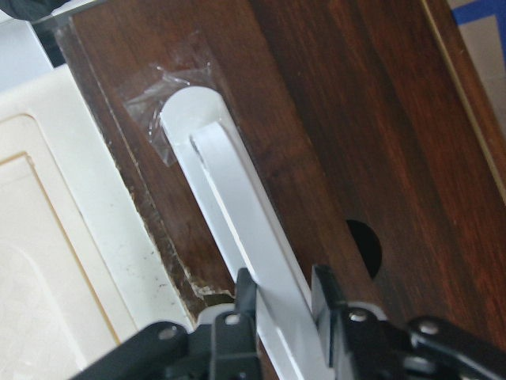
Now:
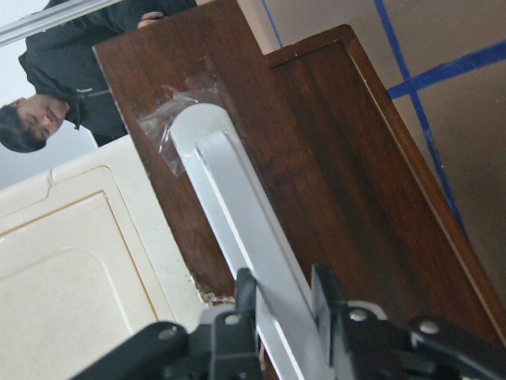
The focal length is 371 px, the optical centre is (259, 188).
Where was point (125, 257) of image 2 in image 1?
[65, 253]
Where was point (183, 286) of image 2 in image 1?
[153, 294]
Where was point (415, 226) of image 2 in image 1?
[476, 209]
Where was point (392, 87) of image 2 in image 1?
[465, 5]
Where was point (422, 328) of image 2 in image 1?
on the gripper
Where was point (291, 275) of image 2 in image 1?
moved
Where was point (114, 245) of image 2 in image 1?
[47, 236]
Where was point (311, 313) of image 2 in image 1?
moved
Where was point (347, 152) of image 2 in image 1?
[391, 102]
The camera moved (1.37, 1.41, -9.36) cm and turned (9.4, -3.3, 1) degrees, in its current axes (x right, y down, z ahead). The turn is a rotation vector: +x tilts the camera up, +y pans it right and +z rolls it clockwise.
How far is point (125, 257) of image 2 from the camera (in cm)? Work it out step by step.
Match in image 1: (65, 253)
Lens distortion: small
Corrected for the turn = (65, 253) rotated by (-9.4, 3.3, -1) degrees = (85, 319)
Parallax in y = 319 - 257 = 62 px
Pixels from centre = 319 - 188 = 131 px
Depth = (focal length * move down - pixels from centre * move ahead) / parallax = (371 * 1.41 - 131 * (-9.36)) / 62 = (523.11 - (-1226.16)) / 62 = 1749.27 / 62 = 28.2 cm
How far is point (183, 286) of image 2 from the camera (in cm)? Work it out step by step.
Match in image 1: (153, 294)
Lens distortion: small
Corrected for the turn = (153, 294) rotated by (-9.4, 3.3, -1) degrees = (172, 363)
Parallax in y = 363 - 286 = 77 px
Pixels from centre = 363 - 188 = 175 px
Depth = (focal length * move down - pixels from centre * move ahead) / parallax = (371 * 1.41 - 175 * (-9.36)) / 77 = (523.11 - (-1638)) / 77 = 2161.11 / 77 = 28.1 cm
